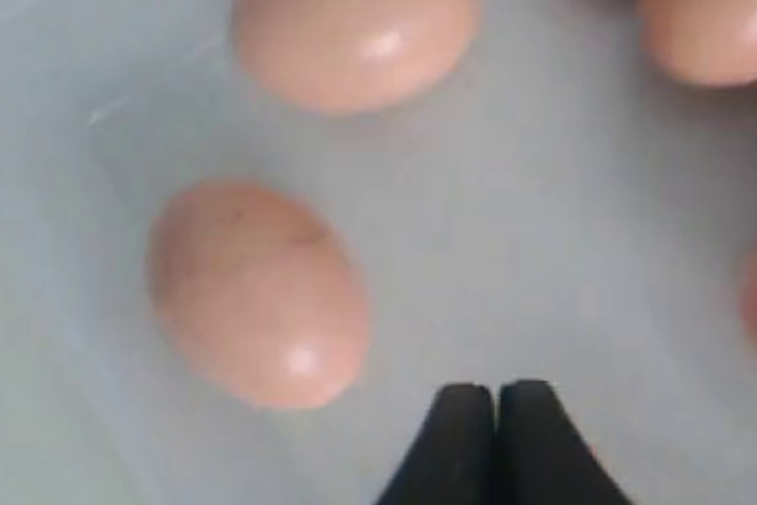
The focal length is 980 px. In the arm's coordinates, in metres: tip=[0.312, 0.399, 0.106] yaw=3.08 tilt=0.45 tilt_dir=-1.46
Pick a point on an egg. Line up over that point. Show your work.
Egg: at (259, 301)
Going straight down, the gripper lands at: (521, 363)
Error right in the image ≈ -0.053 m
Error up in the image ≈ 0.016 m
Image right, in the arm's axes = (cos(yaw), sin(yaw)) = (cos(3.08), sin(3.08)) = (-0.998, 0.062)
Image up, in the arm's axes = (-sin(yaw), cos(yaw)) = (-0.062, -0.998)
Move = error right * image right + error up * image up = -0.053 * (-0.998, 0.062) + 0.016 * (-0.062, -0.998) = (0.052, -0.019) m
Goal = tip + move = (0.312, 0.399) + (0.052, -0.019) = (0.364, 0.380) m
Length of the move = sqrt(0.052^2 + (-0.019)^2) = 0.055 m
Already lined up (within 0.02 m)? 0.055 >= 0.02, so no
